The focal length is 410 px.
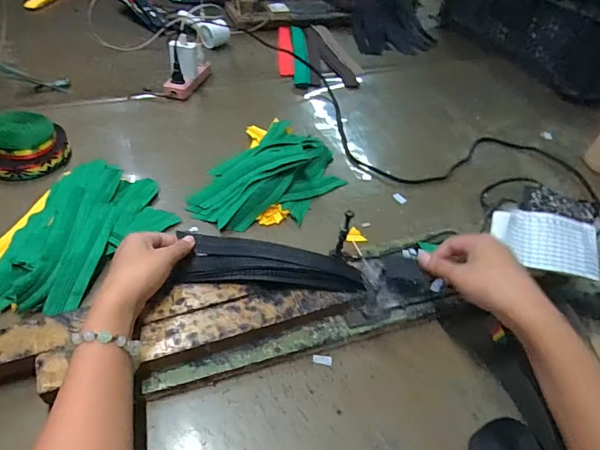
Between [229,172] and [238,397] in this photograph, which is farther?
[229,172]

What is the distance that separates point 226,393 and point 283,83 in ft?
2.110

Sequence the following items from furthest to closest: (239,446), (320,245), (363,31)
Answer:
(363,31) > (320,245) > (239,446)

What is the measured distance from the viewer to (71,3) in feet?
3.632

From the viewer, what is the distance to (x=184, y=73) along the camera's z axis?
76.3cm

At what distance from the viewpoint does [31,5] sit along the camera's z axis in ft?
3.457

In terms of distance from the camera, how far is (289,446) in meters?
0.369

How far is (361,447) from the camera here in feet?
1.237

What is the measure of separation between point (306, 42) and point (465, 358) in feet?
2.708

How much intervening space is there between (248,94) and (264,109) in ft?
0.179

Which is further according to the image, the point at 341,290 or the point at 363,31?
the point at 363,31

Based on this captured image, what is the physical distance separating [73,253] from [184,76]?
444 millimetres

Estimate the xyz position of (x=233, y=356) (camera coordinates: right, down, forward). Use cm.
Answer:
(-6.6, 12.8, 40.3)

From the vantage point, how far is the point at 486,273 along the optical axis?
14.77 inches

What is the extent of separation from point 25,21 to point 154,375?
3.581 ft

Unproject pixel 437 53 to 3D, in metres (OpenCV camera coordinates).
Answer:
(0.342, -0.429, 1.052)

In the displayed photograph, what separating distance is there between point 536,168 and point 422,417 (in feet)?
1.628

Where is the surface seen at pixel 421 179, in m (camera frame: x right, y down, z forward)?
(0.190, -0.071, 0.658)

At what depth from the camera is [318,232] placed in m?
0.560

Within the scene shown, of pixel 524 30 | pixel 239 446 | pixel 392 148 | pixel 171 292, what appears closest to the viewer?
pixel 239 446

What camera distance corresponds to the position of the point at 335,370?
1.399ft

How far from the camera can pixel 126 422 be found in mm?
300

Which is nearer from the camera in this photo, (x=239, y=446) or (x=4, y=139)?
(x=239, y=446)
